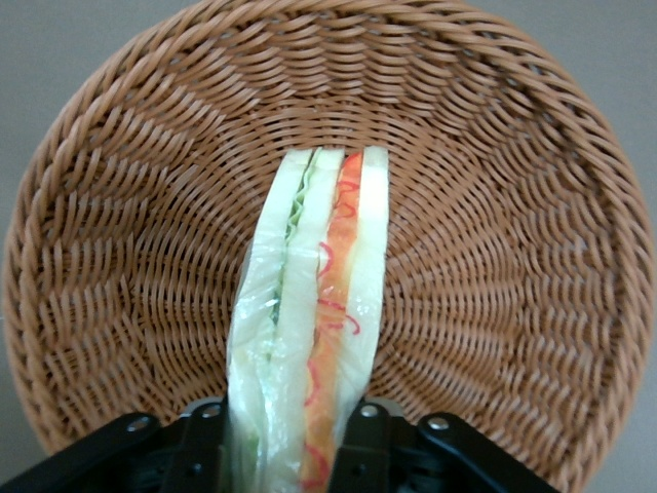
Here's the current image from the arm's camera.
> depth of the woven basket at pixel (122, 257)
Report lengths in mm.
208
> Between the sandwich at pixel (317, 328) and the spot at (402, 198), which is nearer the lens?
sandwich at pixel (317, 328)
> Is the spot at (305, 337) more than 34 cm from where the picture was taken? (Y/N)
N
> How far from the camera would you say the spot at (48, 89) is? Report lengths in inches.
8.3
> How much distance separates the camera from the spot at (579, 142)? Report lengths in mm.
168
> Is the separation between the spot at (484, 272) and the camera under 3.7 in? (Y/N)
N
